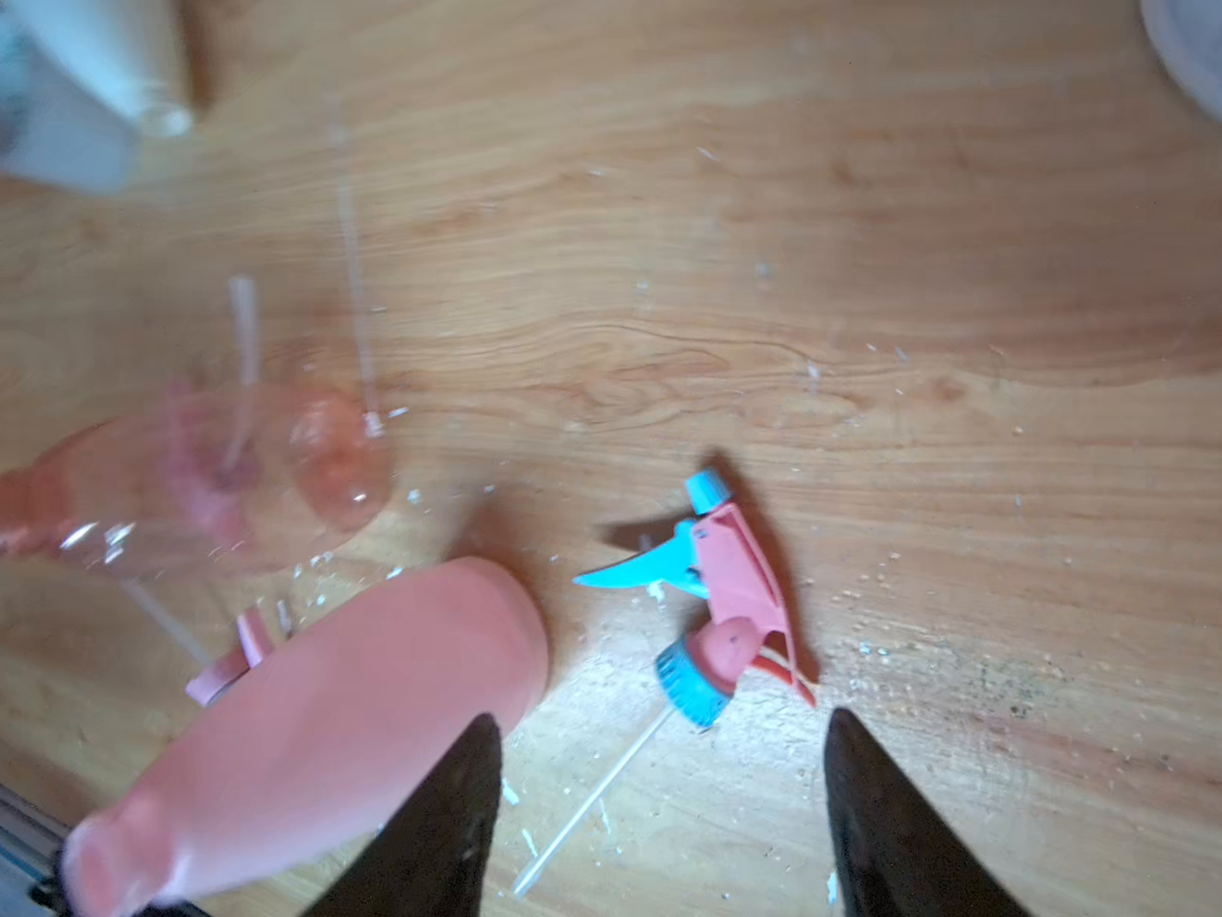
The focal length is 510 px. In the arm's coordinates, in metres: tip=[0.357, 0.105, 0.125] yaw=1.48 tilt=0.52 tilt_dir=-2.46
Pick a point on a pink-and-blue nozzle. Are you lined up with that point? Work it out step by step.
Pink-and-blue nozzle: at (728, 586)
Going straight down, the gripper lands at: (780, 550)
Gap right in the image ≈ -0.017 m
Gap up in the image ≈ -0.011 m
Image right, in the arm's axes = (cos(yaw), sin(yaw)) = (cos(1.48), sin(1.48)) = (0.091, 0.996)
Image up, in the arm's axes = (-sin(yaw), cos(yaw)) = (-0.996, 0.091)
Move = gap right × image right + gap up × image up = -0.017 × (0.091, 0.996) + (-0.011) × (-0.996, 0.091) = (0.009, -0.018) m
Goal = tip + move = (0.357, 0.105) + (0.009, -0.018) = (0.366, 0.087) m
Length of the move = √(0.009² + (-0.018)²) = 0.02012 m
Lined up (within 0.02 m)? 0.02012 ≥ 0.02, so no
